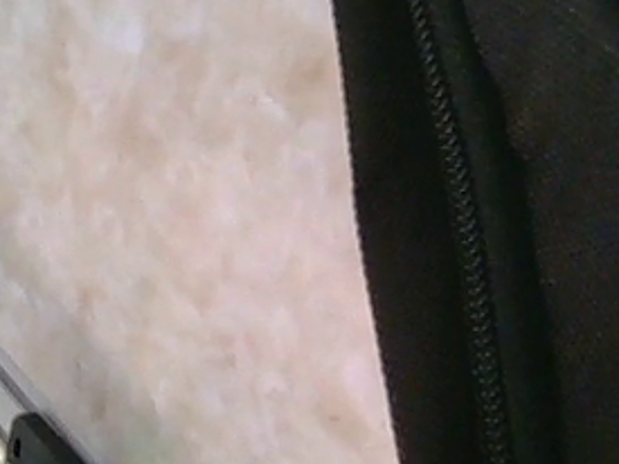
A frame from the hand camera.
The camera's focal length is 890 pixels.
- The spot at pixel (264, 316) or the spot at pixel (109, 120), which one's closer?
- The spot at pixel (264, 316) is nearer the lens.
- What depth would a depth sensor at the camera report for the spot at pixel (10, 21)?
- I'd estimate 43.8 cm.
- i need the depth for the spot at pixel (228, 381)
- It's roughly 32.4 cm from the lens.
